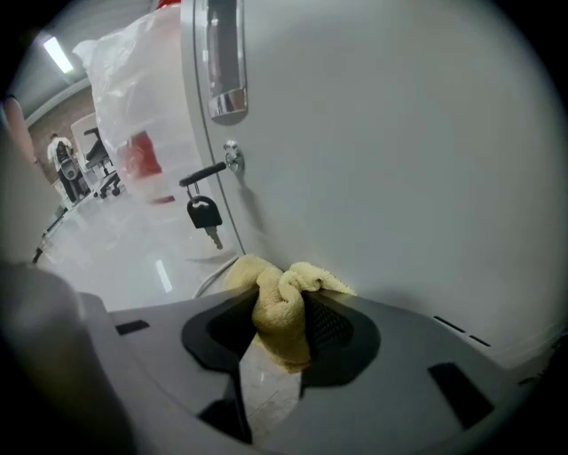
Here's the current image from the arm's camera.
Using depth, how far is the bunched cloth at column 276, row 312 from the spot at column 207, row 160?
approximately 13.3 cm

Using depth, how far is the spot at column 232, row 171 from the key at column 203, row 215?
approximately 3.6 cm

Using depth, how far is the spot at column 293, row 162 from the spot at column 266, row 216?
approximately 4.5 cm

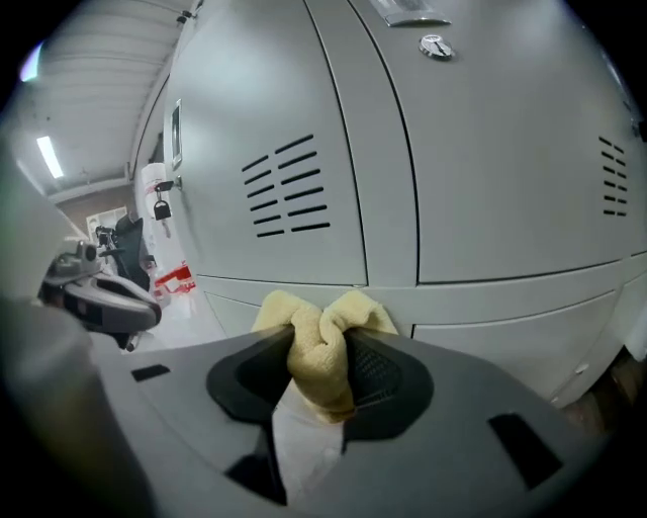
Using depth, how far is the spot at column 444, row 303 from the bunched yellow cloth at column 321, row 340?
approximately 7.7 cm

Using depth, how far is the spot at column 302, row 217 from the grey locker doors at column 333, row 182?
approximately 2.9 cm

Using depth, how far is the spot at column 377, row 244 from the spot at column 410, row 263?
approximately 2.2 cm

